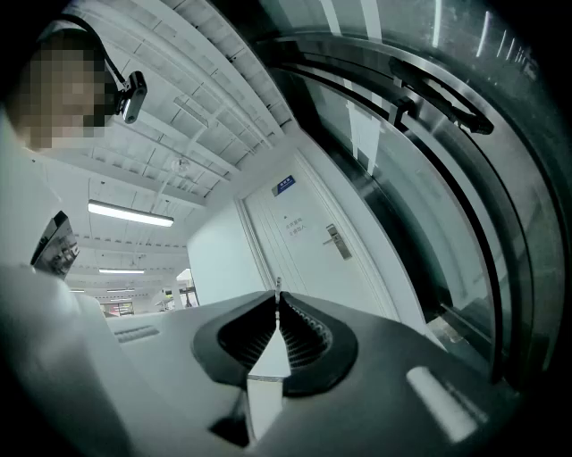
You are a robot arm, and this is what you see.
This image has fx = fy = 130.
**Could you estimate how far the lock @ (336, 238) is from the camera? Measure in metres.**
Approx. 1.15m

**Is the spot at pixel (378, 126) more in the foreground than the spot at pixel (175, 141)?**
Yes

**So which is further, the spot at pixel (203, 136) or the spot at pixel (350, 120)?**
The spot at pixel (203, 136)

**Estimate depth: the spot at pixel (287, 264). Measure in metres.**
Approx. 1.35m

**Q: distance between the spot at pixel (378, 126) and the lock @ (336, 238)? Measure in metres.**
Approx. 0.90m

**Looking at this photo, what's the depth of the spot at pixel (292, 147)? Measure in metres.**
Approx. 1.46m

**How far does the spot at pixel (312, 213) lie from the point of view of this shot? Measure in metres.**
Approx. 1.29m

